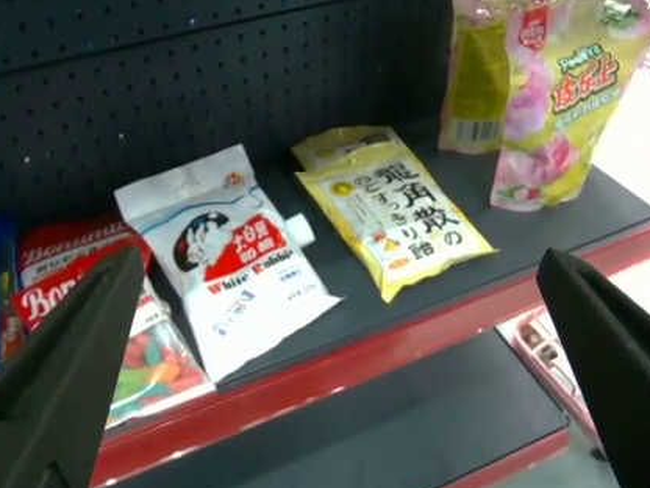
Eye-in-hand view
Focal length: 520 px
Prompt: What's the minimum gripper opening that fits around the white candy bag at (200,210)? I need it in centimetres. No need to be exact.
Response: 12 cm, roughly.

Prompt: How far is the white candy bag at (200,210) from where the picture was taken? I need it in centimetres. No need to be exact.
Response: Its depth is about 50 cm.

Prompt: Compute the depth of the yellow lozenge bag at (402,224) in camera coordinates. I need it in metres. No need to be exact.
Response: That's 0.52 m.

